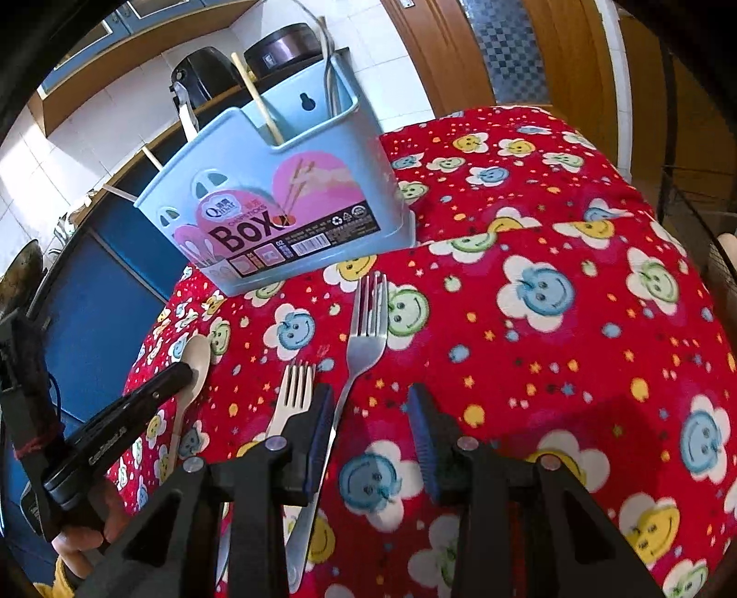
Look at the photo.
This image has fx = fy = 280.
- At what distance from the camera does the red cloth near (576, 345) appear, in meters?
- 0.096 m
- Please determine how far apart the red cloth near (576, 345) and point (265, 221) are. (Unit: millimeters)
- 184 mm
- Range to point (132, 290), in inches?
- 18.6 in
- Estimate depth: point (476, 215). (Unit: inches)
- 7.1 in
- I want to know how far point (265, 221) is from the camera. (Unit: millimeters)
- 164 mm
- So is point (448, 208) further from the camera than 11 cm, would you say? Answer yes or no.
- yes
